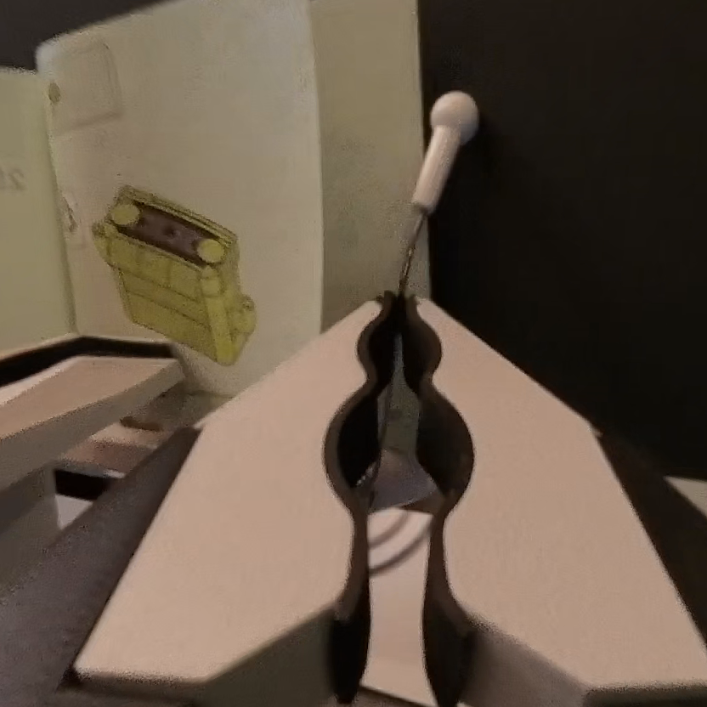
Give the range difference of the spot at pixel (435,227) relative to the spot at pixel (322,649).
Along the optical axis, the spot at pixel (435,227) lies beyond the spot at pixel (322,649) by 0.087 metres.
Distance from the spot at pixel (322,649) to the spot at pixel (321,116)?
The estimated distance from the spot at pixel (322,649) to the spot at pixel (321,116) is 0.121 metres.
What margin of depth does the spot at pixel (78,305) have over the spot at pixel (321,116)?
Depth-wise, the spot at pixel (78,305) exceeds the spot at pixel (321,116) by 0.065 metres.
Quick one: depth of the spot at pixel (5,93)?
The spot at pixel (5,93) lies at roughly 0.216 metres from the camera.
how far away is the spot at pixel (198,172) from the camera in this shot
The camera is separated from the spot at pixel (198,172) by 0.173 metres.
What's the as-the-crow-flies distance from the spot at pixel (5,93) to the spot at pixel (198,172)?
The distance from the spot at pixel (5,93) to the spot at pixel (198,172) is 0.086 metres.
